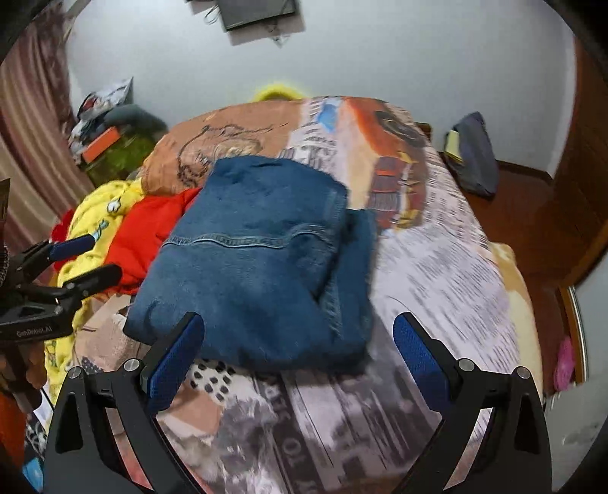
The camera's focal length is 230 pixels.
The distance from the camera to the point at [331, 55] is 35.8 inches.
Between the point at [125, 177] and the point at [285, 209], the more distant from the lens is the point at [125, 177].
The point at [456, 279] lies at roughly 8.8 inches from the camera.
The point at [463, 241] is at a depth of 10.4 inches.
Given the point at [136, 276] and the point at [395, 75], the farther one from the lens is the point at [395, 75].
